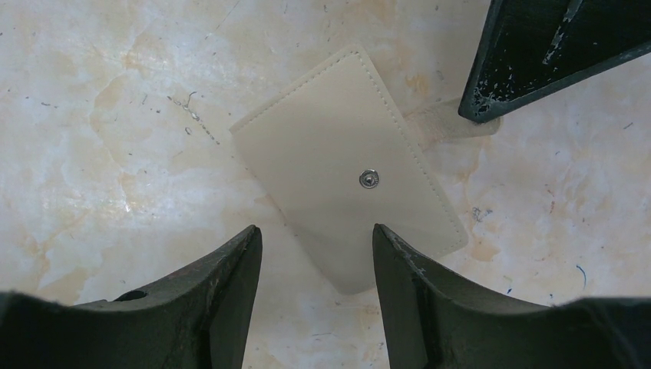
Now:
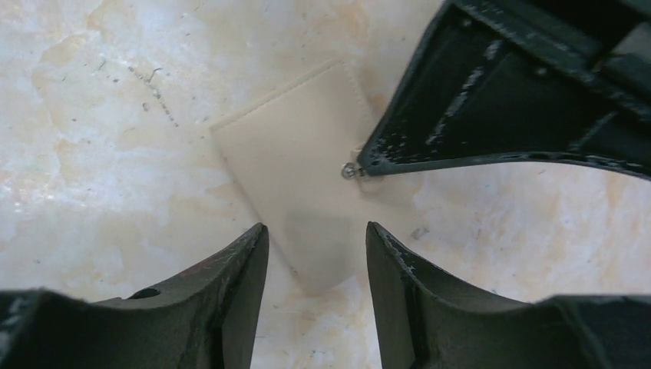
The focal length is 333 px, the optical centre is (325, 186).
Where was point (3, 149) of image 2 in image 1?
[80, 189]
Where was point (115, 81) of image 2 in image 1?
[158, 111]
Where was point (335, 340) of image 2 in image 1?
hidden
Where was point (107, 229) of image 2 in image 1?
[173, 247]
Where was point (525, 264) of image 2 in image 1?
[616, 234]
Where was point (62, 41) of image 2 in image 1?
[108, 84]
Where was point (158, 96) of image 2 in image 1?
[197, 118]
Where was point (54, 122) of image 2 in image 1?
[115, 159]
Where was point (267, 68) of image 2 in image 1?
[295, 71]
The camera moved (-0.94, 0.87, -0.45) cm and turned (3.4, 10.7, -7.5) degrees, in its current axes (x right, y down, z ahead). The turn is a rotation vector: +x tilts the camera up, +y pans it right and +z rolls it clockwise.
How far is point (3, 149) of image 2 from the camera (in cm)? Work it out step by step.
In image 1: (80, 189)
Lens distortion: small
Corrected for the turn = (80, 189) rotated by (-3.4, -10.7, 7.5) degrees = (-31, 169)
Shift in x = -31 - 3 = -34 px
Pixels from centre = -31 - 325 = -356 px
Depth = (focal length * move right - pixels from centre * move ahead) / shift = (333 * (-0.94) - (-356) * (-0.45)) / (-34) = (-313.02 - 160.2) / (-34) = -473.22 / (-34) = 13.9 cm
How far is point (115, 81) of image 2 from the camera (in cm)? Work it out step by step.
In image 1: (158, 111)
Lens distortion: small
Corrected for the turn = (158, 111) rotated by (-3.4, -10.7, 7.5) degrees = (86, 96)
Shift in x = 86 - 115 = -29 px
Pixels from centre = 86 - 325 = -239 px
Depth = (focal length * move right - pixels from centre * move ahead) / shift = (333 * (-0.94) - (-239) * (-0.45)) / (-29) = (-313.02 - 107.55) / (-29) = -420.57 / (-29) = 14.5 cm
